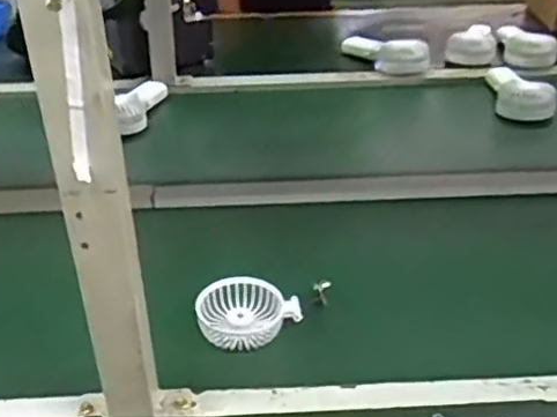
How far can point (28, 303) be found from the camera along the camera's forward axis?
0.715 m

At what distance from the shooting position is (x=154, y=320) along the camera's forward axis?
3.842 ft

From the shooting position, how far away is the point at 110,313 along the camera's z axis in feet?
1.700

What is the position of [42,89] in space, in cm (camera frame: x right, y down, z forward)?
(-14.5, -7.1, 43.4)

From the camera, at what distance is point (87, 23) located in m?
0.422

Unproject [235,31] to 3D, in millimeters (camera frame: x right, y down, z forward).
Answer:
(-100, -385, 1629)

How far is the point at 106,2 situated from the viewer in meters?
1.219

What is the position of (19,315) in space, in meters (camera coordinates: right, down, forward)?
(-0.271, 0.113, 0.706)

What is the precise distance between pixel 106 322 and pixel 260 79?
0.815 m

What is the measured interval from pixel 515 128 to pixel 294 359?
0.530 meters

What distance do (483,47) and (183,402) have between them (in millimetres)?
974

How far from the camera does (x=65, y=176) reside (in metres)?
0.459

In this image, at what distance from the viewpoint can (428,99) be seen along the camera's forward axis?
1297 millimetres

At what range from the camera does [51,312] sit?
2.287 feet

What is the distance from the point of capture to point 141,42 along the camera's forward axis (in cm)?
122.7
